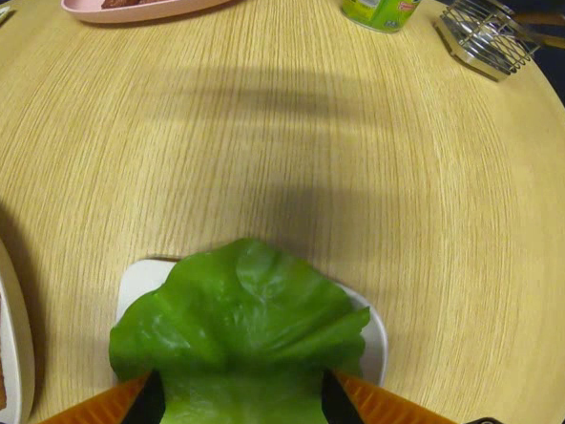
[INFO] range offset the tabletop at pixel column 274, row 146 behind the leafy greens at pixel column 240, row 356 (centimeters): 6.5
[INFO] the white tray at pixel column 374, row 347 to the tabletop at pixel column 274, row 146 dist (centimeters): 14.3
[INFO] estimated depth of point column 501, row 288 (centimeters): 18.0
[INFO] the leafy greens at pixel column 240, row 356 → point column 65, row 264 length (centimeters): 11.8
[INFO] camera-to-white tray at pixel column 374, row 347 distance (centimeters): 14.9
